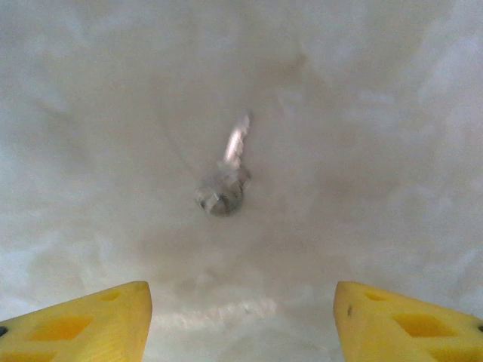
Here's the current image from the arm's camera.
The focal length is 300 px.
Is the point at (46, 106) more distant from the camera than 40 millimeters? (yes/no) yes
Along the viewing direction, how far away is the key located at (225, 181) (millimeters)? about 110 millimeters
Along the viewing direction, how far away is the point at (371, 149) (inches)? about 4.4 inches
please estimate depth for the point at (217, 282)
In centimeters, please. about 11.7 centimeters
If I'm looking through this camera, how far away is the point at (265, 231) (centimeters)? about 11.4 centimeters
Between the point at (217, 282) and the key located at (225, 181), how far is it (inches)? about 1.6 inches
